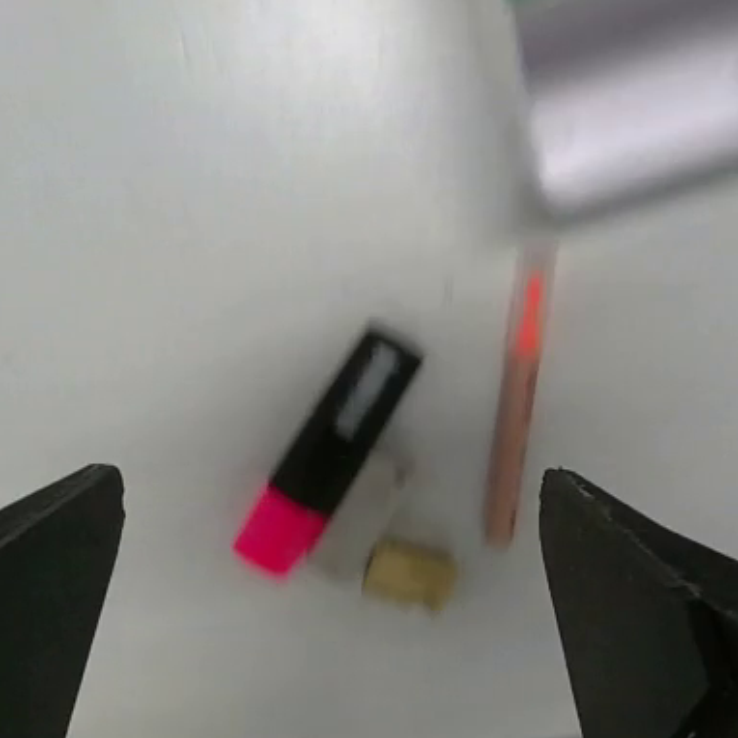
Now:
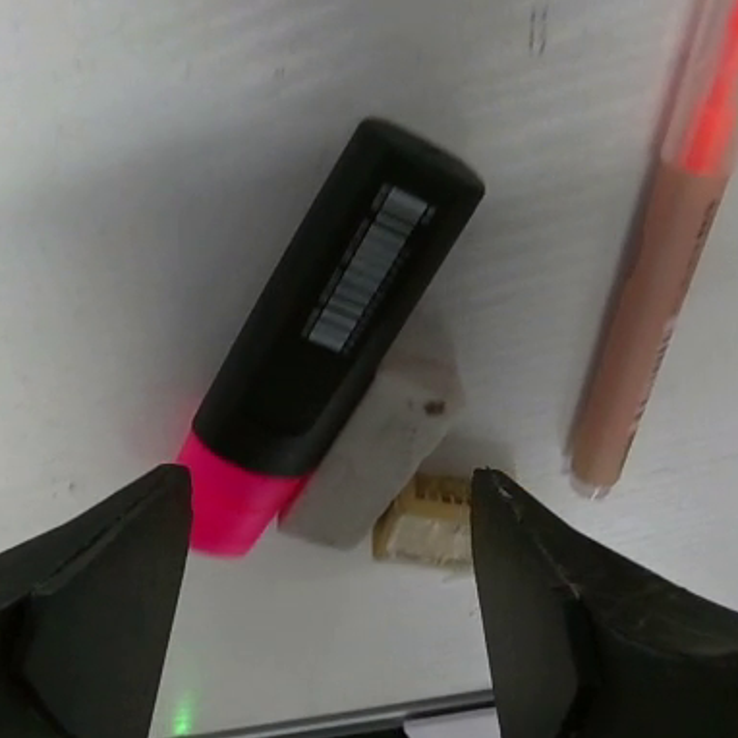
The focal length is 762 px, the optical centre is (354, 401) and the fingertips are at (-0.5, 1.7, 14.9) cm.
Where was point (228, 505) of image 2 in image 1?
[284, 533]
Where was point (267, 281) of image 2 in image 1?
[317, 400]
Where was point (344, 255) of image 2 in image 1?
[356, 377]
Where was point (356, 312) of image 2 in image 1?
[359, 415]
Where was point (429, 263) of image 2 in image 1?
[396, 394]
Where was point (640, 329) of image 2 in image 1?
[508, 438]
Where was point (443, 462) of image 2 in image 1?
[404, 526]
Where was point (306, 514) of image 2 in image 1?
[321, 553]
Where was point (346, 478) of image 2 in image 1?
[346, 528]
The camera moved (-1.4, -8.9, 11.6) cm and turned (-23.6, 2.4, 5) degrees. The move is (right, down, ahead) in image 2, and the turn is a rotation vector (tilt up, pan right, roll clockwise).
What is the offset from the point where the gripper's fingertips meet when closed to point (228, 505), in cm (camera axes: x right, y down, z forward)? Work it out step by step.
Match in image 1: (284, 533)
Lens distortion: small
With the camera's turn undone = (284, 533) rotated by (23.6, -2.4, -5) degrees = (248, 222)
Disparity in y = 222 - 505 = -283 px
Pixels from centre = 222 - 401 = -179 px
Depth = (focal length * move down - pixels from centre * move ahead) / disparity = (762 * (-8.9) - (-179) * 11.6) / (-283) = (-6781.8 - (-2076.4)) / (-283) = -4705.4 / (-283) = 16.6 cm
Right of the camera = (x - centre x) * depth / focal length = (228 - 354) * 16.6 / 762 = -2.7 cm
Down from the camera = (y - centre y) * depth / focal length = (505 - 401) * 16.6 / 762 = 2.3 cm
From the fingertips = (right, down, depth) - fingertips = (-2.7, 2.3, 16.6) - (-0.5, 1.7, 14.9) = (-2.2, 0.6, 1.7) cm
Between the fingers? maybe
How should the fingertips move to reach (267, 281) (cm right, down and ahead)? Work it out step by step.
Match in image 1: (317, 400)
Lens distortion: small
With the camera's turn undone = (317, 400) rotated by (23.6, -2.4, -5) degrees = (265, 72)
Disparity in y = 72 - 281 = -209 px
Pixels from centre = 72 - 401 = -329 px
Depth = (focal length * move down - pixels from centre * move ahead) / disparity = (762 * (-8.9) - (-329) * 11.6) / (-209) = (-6781.8 - (-3816.4)) / (-209) = -2965.4 / (-209) = 14.2 cm
Right of the camera = (x - centre x) * depth / focal length = (267 - 354) * 14.2 / 762 = -1.6 cm
Down from the camera = (y - centre y) * depth / focal length = (281 - 401) * 14.2 / 762 = -2.2 cm
From the fingertips = (right, down, depth) - fingertips = (-1.6, -2.2, 14.2) - (-0.5, 1.7, 14.9) = (-1.1, -3.9, -0.7) cm
Between the fingers? no
